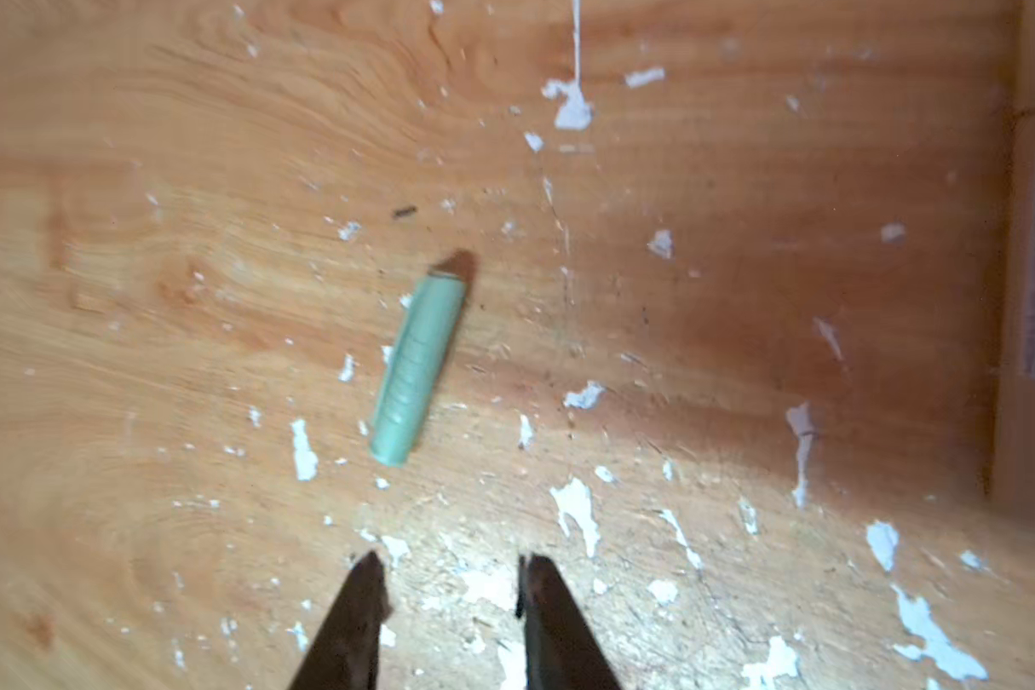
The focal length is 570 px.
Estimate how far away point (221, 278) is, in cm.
22.3
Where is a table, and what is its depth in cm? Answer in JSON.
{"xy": [8, 120], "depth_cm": 29.3}
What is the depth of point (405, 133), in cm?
19.1
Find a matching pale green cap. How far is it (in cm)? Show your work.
Pixel: (418, 371)
Opposite edges: (383, 463), (445, 272)
Span in pixels = √((445 − 383)² + (463 − 272)²) = 201 px
Physical span ≈ 5.8 cm
Distance = focal length × physical span / span in pixels = 570 × 5.8 / 201 = 16.4 cm
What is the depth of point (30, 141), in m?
0.283
